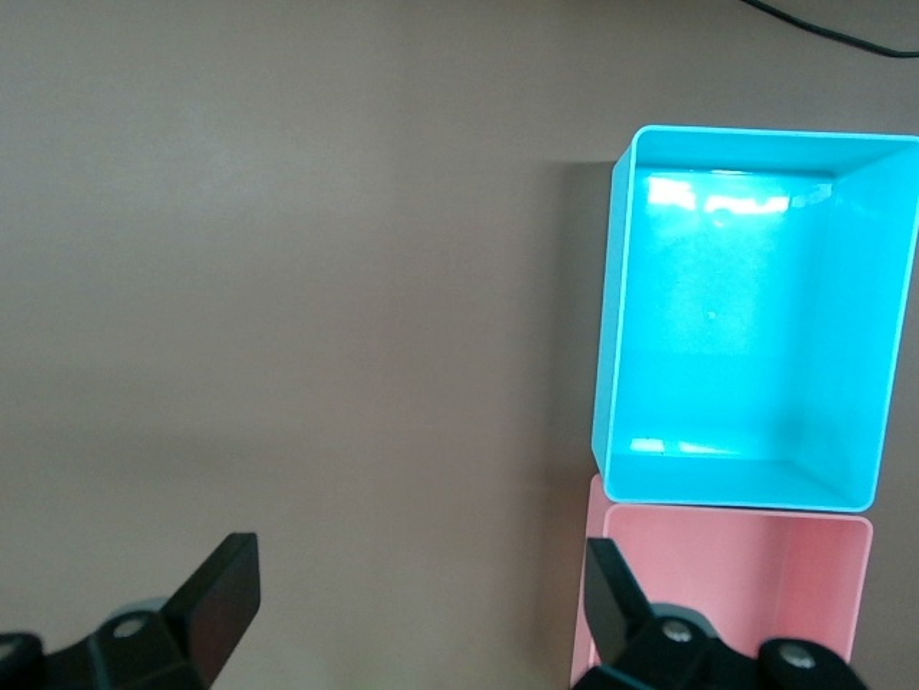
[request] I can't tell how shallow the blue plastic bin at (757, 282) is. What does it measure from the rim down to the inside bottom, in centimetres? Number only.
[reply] 10
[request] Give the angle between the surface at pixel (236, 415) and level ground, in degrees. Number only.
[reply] 0
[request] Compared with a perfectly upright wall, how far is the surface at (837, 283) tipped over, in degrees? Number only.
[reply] 2
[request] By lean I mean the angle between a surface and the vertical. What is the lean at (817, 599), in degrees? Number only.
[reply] 4
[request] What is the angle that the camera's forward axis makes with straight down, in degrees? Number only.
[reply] 8
